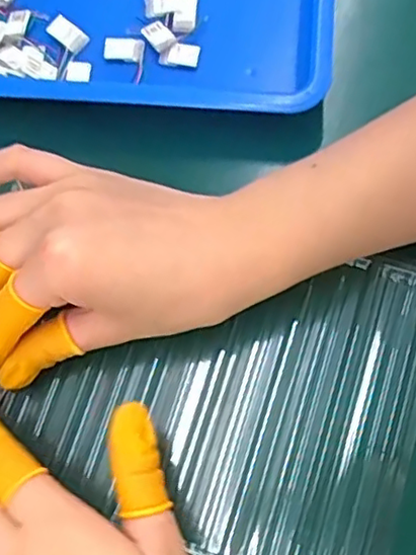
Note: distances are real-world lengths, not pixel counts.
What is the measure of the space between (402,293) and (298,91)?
109 millimetres

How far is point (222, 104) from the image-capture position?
0.317 metres

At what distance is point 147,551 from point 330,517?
0.092 metres

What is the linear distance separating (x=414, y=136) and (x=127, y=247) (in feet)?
0.422

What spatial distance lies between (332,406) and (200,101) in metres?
0.158

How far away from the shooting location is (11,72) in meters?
0.339

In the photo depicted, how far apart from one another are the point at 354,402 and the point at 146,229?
5.08 inches

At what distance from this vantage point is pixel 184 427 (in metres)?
0.322

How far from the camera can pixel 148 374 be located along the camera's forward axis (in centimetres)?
32.6

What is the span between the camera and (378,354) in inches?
11.91

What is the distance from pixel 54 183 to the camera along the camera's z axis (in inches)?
10.76

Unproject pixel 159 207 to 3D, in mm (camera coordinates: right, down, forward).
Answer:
(-19, -27, 260)

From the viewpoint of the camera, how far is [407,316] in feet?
0.990

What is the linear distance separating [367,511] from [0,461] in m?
0.156

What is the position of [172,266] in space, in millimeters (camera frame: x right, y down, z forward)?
(-13, -4, 250)

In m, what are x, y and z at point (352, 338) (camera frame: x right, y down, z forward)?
(0.069, 0.030, 0.305)

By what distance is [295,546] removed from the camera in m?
0.267

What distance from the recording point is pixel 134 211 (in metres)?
0.255
